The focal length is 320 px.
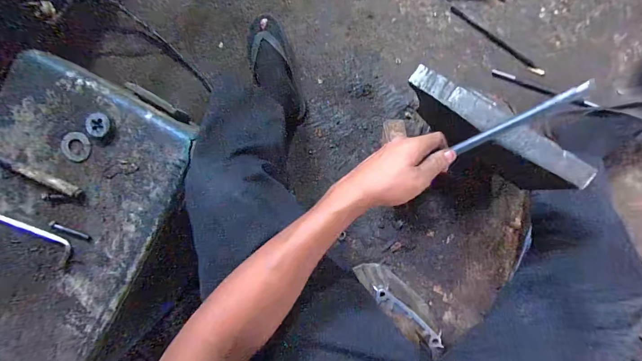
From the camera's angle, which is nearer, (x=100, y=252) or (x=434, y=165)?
(x=434, y=165)

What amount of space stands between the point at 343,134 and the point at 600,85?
2.269 feet

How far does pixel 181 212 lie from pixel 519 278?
32.22 inches

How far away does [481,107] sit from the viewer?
49.8 cm

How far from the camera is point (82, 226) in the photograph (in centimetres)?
48.2

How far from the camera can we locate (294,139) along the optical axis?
82.1 centimetres

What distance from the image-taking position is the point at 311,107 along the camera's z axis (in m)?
0.833

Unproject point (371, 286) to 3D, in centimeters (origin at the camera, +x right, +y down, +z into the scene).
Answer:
(11.0, 23.2, 70.5)

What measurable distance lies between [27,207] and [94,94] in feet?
0.638

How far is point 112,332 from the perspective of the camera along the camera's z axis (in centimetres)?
49.0

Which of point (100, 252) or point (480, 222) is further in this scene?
point (480, 222)

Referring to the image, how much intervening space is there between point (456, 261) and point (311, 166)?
45.7 centimetres

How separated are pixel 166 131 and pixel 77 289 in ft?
0.909

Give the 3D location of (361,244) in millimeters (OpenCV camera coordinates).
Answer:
(107, 170, 844)

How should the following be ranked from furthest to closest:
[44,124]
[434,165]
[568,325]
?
[568,325], [44,124], [434,165]

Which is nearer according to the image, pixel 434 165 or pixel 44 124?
pixel 434 165

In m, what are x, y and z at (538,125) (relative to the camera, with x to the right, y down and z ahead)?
(0.542, -0.136, 0.800)

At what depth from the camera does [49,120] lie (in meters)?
0.471

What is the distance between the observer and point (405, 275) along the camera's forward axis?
0.842 metres

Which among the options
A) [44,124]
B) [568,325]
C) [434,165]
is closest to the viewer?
[434,165]

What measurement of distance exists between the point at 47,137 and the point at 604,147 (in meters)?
1.148

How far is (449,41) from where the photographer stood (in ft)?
2.751

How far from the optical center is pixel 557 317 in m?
0.781
